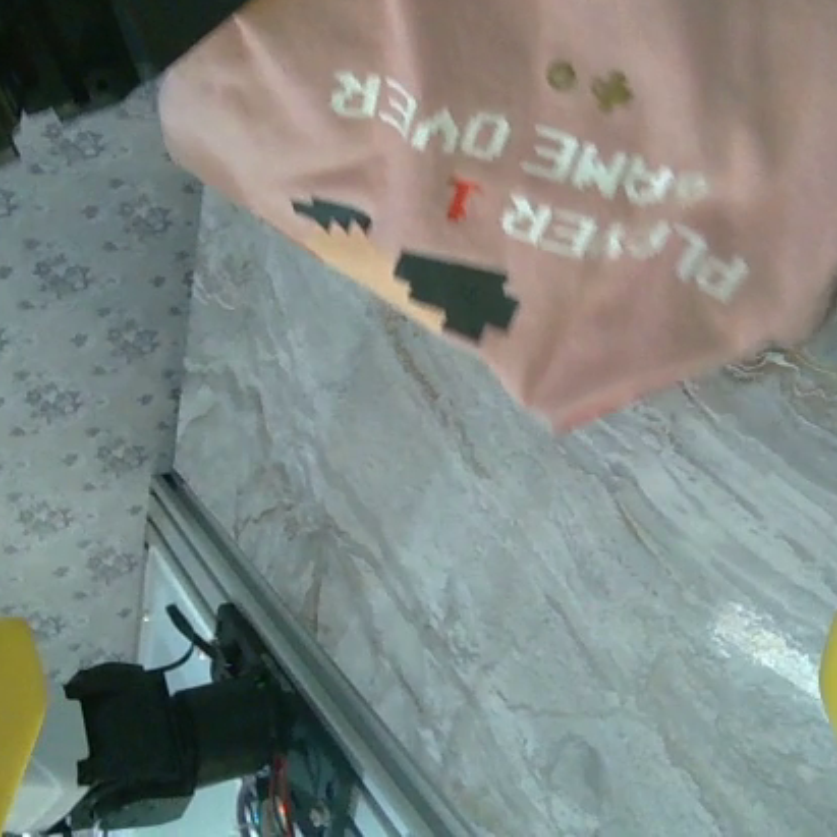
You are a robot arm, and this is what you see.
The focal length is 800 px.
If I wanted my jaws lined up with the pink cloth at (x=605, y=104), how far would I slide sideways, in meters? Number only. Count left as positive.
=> -0.045
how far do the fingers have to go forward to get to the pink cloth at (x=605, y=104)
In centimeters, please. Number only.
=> 13.5
